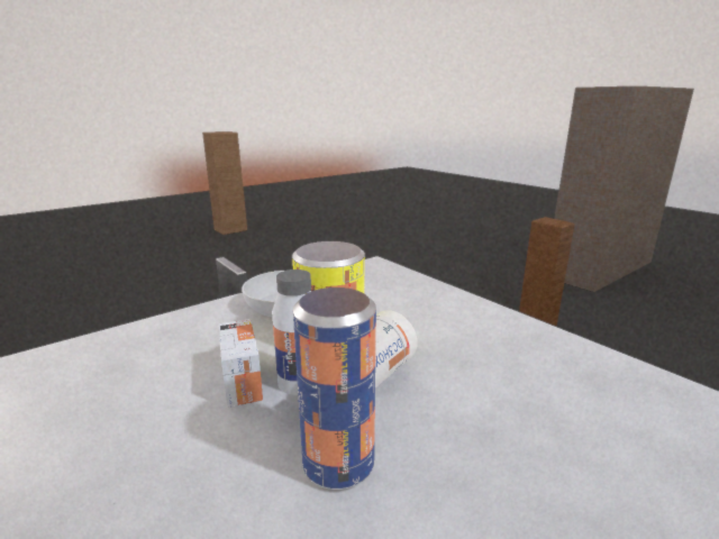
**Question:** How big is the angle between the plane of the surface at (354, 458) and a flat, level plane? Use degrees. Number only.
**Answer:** 90

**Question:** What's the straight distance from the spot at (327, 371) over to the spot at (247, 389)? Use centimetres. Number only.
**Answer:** 15.1

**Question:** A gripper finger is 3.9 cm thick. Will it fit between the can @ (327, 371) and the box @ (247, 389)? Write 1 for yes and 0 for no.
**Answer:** 1

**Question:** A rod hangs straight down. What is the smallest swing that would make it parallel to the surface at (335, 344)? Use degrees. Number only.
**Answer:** 0

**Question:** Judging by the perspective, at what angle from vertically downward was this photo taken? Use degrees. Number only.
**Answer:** 69

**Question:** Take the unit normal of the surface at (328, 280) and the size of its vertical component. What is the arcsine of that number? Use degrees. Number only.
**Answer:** 0

